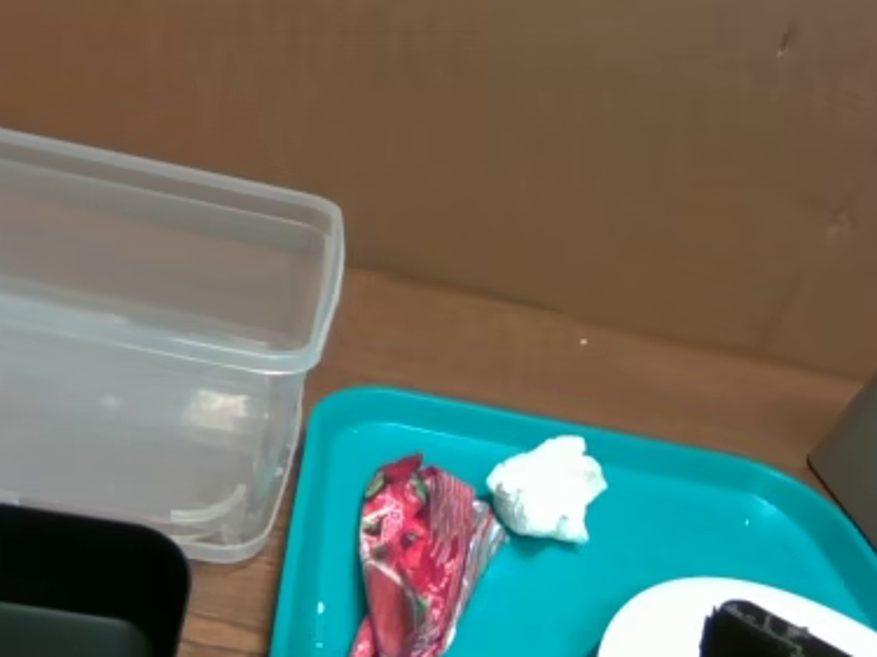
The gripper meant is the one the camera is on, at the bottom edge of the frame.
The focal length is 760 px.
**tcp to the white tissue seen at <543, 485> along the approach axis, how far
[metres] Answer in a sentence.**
The approach depth from the fingertips to the white tissue seen at <543, 485> is about 0.231 metres.

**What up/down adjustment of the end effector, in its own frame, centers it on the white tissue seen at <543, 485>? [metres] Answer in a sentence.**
In the end effector's frame, the vertical correction needed to align with the white tissue seen at <543, 485> is 0.141 metres down.

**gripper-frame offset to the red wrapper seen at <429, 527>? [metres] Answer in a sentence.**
Measured from the fingertips in the end effector's frame, the red wrapper seen at <429, 527> lies 0.039 metres right, 0.142 metres down and 0.200 metres forward.

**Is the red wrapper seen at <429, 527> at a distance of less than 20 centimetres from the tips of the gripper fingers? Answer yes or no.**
no

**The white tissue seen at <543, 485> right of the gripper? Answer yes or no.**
yes

